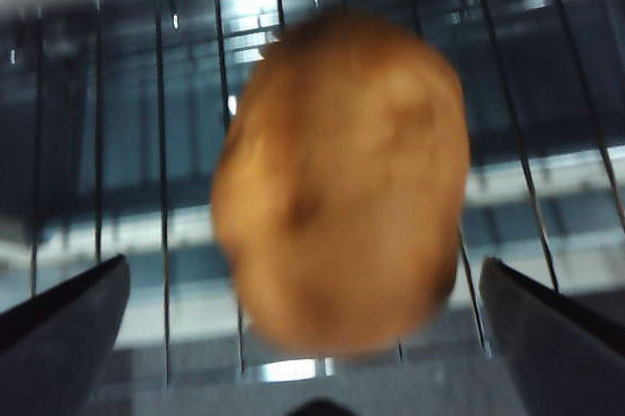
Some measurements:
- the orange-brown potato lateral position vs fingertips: right 0.006 m
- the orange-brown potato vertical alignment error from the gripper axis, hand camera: up 0.033 m
